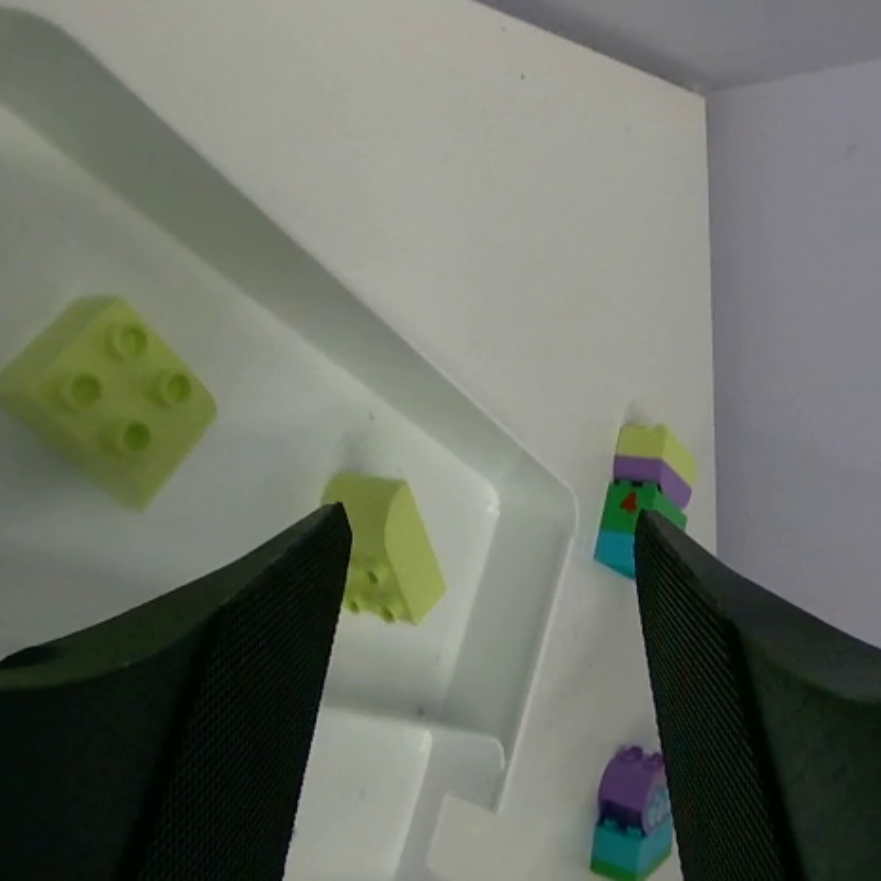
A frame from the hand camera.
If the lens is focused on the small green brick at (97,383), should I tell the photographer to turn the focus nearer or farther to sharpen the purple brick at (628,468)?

Farther

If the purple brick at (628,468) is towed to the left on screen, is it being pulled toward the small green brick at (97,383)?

Yes

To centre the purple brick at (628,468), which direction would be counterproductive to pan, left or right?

Left

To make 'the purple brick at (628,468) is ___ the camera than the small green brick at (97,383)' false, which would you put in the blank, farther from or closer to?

Closer to

